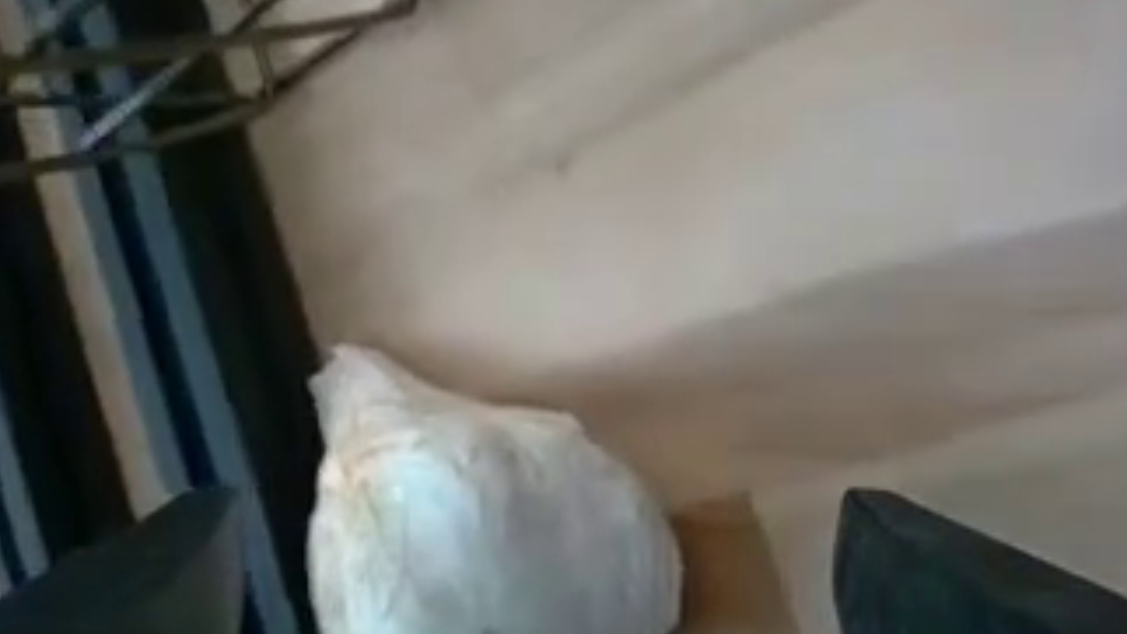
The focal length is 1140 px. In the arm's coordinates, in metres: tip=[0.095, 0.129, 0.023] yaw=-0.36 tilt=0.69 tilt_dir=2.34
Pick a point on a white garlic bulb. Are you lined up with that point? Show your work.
White garlic bulb: pixel (488, 541)
Where the gripper would land if lowered vertically: (564, 519)
Gap right in the image ≈ -0.005 m
Gap up in the image ≈ -0.002 m
Image right, in the arm's axes = (cos(yaw), sin(yaw)) = (cos(-0.36), sin(-0.36)) = (0.936, -0.352)
Image up, in the arm's axes = (-sin(yaw), cos(yaw)) = (0.352, 0.936)
Move = gap right × image right + gap up × image up = -0.005 × (0.936, -0.352) + (-0.002) × (0.352, 0.936) = (-0.005, 0.000) m
Target = tip + move = (0.095, 0.129) + (-0.005, 0.000) = (0.090, 0.129) m
Length of the move = √((-0.005)² + 0.000²) = 0.005 m
Lined up (within 0.02 m)? 0.005 < 0.02, so yes
